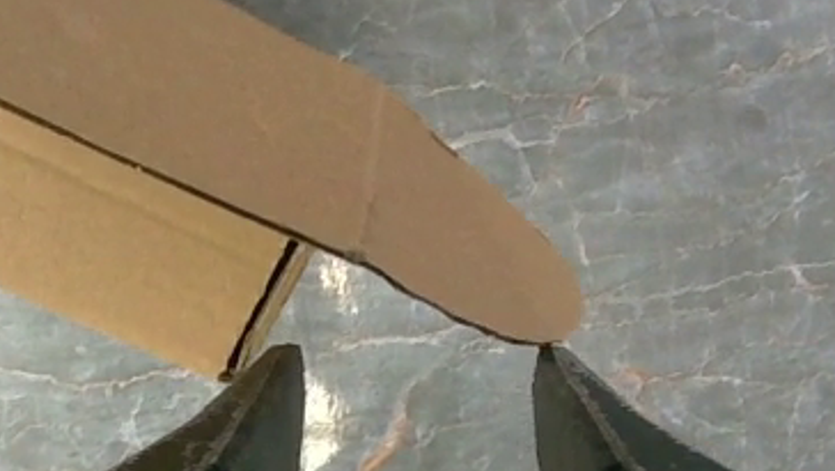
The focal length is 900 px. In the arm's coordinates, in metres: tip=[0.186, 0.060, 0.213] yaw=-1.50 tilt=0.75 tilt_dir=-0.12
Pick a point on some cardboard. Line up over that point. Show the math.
Cardboard: pixel (141, 201)
Spot straight below the gripper: (327, 229)
Offset right in the picture ≈ -0.045 m
Offset up in the picture ≈ 0.028 m
Picture right, in the arm's axes = (cos(yaw), sin(yaw)) = (cos(-1.50), sin(-1.50)) = (0.071, -0.997)
Picture up, in the arm's axes = (-sin(yaw), cos(yaw)) = (0.997, 0.071)
Move = offset right × picture right + offset up × picture up = -0.045 × (0.071, -0.997) + 0.028 × (0.997, 0.071) = (0.025, 0.047) m
Goal = tip + move = (0.186, 0.060) + (0.025, 0.047) = (0.211, 0.107) m
Distance to move = √(0.025² + 0.047²) = 0.053 m
Already lined up (within 0.02 m)? 0.053 ≥ 0.02, so no
